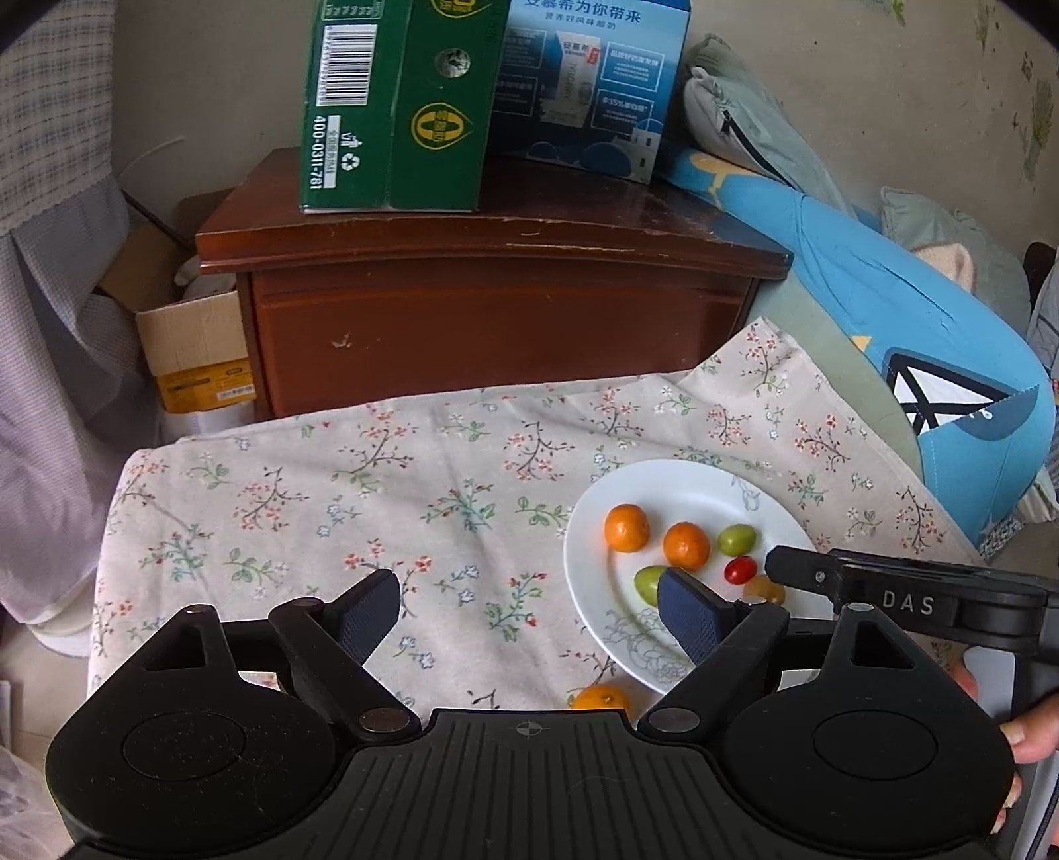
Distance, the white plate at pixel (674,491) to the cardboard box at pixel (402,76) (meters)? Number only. 0.345
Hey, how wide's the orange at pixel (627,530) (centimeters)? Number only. 3.0
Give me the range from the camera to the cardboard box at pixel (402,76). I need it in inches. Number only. 8.4
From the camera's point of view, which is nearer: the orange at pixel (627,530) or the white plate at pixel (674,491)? orange
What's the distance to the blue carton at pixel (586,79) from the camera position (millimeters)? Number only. 428
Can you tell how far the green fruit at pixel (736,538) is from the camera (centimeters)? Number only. 32.6
